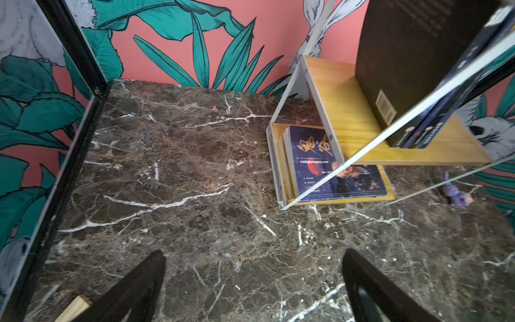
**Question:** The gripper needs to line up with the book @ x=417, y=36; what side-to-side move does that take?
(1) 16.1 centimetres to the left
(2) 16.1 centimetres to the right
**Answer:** (2) 16.1 centimetres to the right

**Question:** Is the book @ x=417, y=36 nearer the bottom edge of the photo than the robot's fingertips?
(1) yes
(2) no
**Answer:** (2) no

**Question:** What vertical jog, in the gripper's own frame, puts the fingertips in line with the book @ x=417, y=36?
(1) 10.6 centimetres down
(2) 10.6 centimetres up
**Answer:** (2) 10.6 centimetres up

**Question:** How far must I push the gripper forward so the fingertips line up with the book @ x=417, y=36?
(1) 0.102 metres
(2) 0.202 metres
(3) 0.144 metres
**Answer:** (3) 0.144 metres

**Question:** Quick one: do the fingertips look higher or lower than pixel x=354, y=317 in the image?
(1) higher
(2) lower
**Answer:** (1) higher

